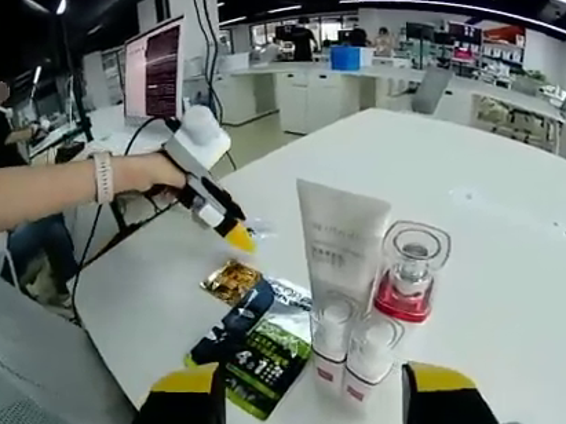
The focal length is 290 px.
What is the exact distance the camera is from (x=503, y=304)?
26.3cm

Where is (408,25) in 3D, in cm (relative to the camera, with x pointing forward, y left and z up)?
(406.2, -209.7, 342.2)

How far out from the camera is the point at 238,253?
410 millimetres

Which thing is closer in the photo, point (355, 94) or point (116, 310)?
point (116, 310)

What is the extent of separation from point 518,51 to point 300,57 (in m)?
4.105

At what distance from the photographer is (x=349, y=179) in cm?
56.8

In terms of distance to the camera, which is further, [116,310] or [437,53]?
[437,53]

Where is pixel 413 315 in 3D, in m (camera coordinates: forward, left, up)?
(0.153, -0.077, -0.062)

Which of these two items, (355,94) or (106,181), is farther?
(355,94)

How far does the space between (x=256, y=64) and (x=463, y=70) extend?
315.5cm

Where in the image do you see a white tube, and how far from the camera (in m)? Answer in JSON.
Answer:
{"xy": [339, 245], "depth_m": 0.172}

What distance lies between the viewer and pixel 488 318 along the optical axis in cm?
25.3

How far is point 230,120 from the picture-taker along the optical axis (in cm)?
364.4

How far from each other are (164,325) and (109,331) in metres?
0.087

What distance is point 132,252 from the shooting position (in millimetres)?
446

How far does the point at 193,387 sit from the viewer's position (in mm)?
85

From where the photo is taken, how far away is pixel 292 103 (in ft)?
9.678

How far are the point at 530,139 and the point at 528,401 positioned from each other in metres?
3.840

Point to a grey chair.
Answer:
(29,417)
